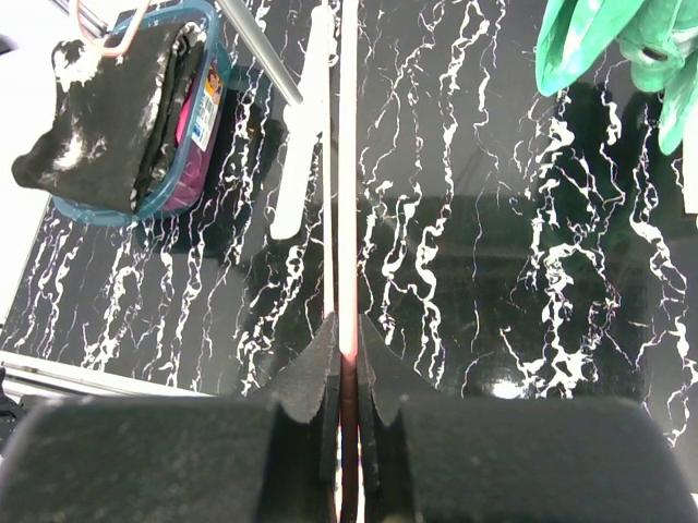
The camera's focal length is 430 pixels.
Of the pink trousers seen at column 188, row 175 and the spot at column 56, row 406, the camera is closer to the spot at column 56, row 406.
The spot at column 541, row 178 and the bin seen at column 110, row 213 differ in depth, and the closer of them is the spot at column 541, row 178.
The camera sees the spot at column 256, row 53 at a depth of 48.0 cm.
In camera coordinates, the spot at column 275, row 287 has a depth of 55.1 cm.
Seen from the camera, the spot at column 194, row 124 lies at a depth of 58.8 cm.
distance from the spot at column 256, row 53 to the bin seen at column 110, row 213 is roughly 29.6 cm
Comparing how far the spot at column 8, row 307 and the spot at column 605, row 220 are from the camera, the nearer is the spot at column 605, row 220.
